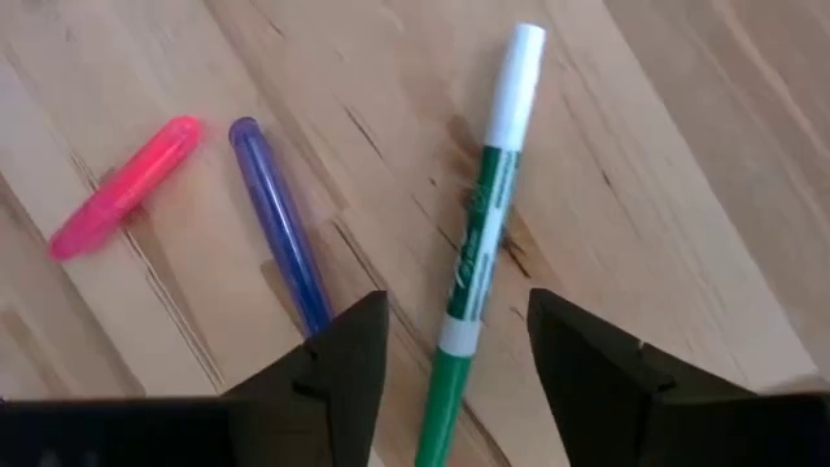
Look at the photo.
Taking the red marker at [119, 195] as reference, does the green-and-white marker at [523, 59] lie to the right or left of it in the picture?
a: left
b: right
b
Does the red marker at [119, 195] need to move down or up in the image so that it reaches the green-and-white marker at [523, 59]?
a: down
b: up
b
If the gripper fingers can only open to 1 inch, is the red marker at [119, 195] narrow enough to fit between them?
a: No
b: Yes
b
